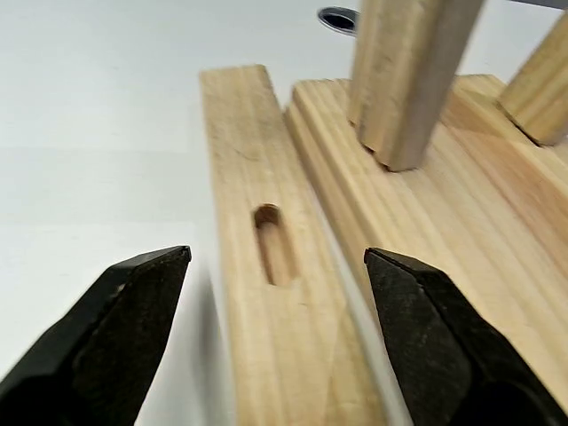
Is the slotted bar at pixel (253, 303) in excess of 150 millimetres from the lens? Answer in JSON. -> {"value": false}
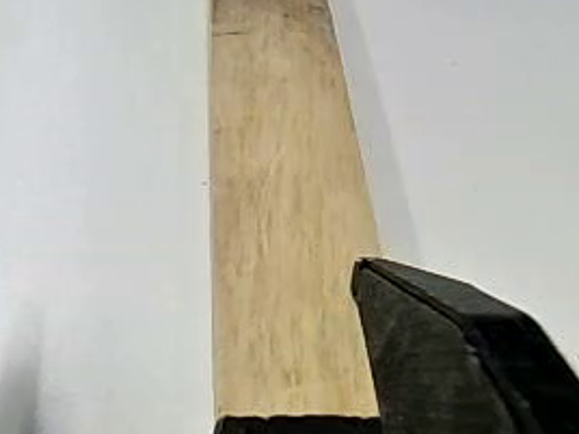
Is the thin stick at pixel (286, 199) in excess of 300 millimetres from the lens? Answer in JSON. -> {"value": false}
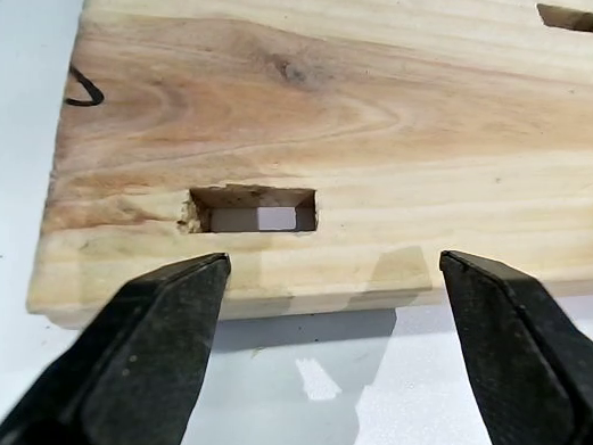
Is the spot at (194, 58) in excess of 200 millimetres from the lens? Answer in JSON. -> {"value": false}
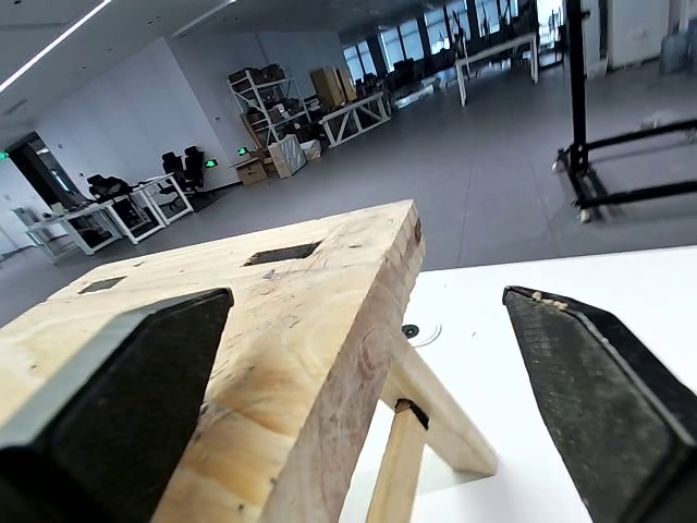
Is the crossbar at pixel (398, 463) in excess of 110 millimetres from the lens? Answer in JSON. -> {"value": true}
